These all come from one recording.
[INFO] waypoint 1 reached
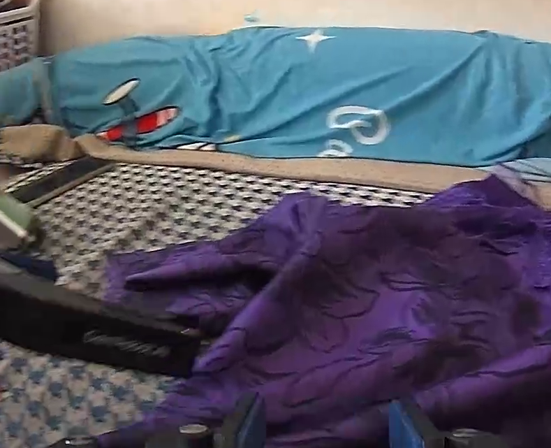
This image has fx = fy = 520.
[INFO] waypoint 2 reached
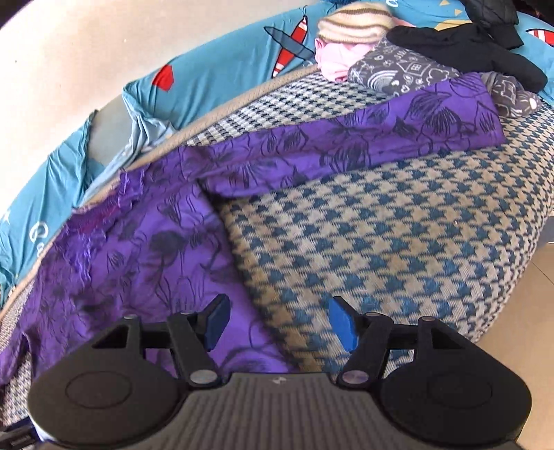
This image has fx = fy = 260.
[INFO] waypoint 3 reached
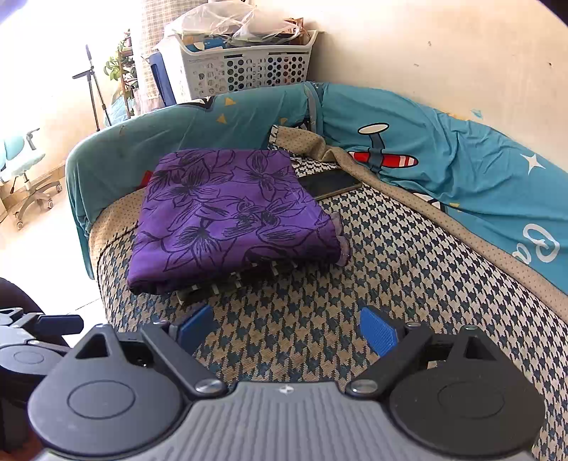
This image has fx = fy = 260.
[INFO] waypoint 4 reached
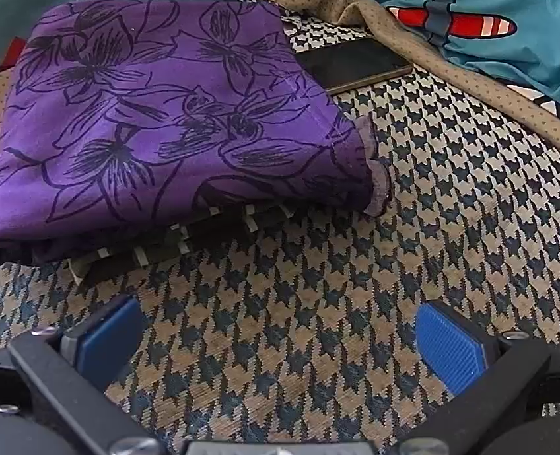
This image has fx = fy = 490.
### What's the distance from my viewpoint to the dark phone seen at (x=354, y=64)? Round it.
The distance between the lens and the dark phone seen at (x=354, y=64) is 48 centimeters.

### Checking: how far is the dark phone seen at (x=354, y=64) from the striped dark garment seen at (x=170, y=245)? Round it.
The estimated distance from the striped dark garment seen at (x=170, y=245) to the dark phone seen at (x=354, y=64) is 28 centimeters.

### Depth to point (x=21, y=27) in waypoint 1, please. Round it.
The z-distance from the camera to point (x=21, y=27) in waypoint 1 is 90 centimeters.

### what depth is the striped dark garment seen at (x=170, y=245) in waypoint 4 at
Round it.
The image puts the striped dark garment seen at (x=170, y=245) in waypoint 4 at a depth of 32 centimeters.

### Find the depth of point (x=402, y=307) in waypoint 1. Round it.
Point (x=402, y=307) in waypoint 1 lies at roughly 31 centimeters from the camera.

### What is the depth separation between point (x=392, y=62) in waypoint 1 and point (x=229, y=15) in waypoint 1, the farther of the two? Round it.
Point (x=229, y=15) in waypoint 1 sits deeper in the scene than point (x=392, y=62) in waypoint 1, by 18 centimeters.

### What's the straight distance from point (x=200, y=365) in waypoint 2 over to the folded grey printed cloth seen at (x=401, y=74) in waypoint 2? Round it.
distance from point (x=200, y=365) in waypoint 2 to the folded grey printed cloth seen at (x=401, y=74) in waypoint 2 is roughly 40 centimeters

